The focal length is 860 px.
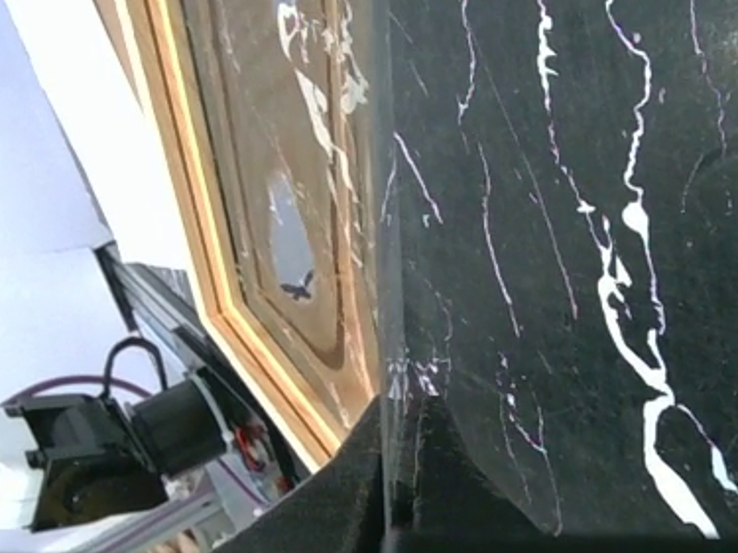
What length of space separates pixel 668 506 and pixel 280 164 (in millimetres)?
199

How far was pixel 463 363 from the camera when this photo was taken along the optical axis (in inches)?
10.41

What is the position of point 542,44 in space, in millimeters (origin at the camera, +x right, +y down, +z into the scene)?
(35, -47, 172)

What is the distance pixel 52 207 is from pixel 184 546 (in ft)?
1.160

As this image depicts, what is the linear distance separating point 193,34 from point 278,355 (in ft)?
0.526

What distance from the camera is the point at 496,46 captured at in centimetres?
18.5

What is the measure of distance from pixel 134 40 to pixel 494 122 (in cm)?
21.0

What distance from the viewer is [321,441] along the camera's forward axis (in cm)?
40.6

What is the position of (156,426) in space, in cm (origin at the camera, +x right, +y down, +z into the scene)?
(-14.4, 10.3, 59.8)

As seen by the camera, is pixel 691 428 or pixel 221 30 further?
pixel 221 30

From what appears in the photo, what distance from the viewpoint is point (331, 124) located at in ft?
0.911

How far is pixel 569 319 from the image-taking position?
203 millimetres

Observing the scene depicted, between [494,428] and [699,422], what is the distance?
9.6 cm

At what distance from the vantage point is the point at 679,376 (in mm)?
175

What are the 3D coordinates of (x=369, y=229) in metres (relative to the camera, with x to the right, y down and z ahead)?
(0.001, -0.015, 0.284)

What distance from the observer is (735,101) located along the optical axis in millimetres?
135

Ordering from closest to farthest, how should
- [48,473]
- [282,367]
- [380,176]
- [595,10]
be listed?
[595,10] < [380,176] < [282,367] < [48,473]

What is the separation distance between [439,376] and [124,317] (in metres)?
0.699

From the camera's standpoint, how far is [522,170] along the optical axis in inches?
7.72

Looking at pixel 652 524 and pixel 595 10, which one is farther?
pixel 652 524

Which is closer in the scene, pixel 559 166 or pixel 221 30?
pixel 559 166

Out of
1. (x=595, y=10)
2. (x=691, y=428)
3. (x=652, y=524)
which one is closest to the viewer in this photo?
(x=595, y=10)

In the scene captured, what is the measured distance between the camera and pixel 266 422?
0.571 meters
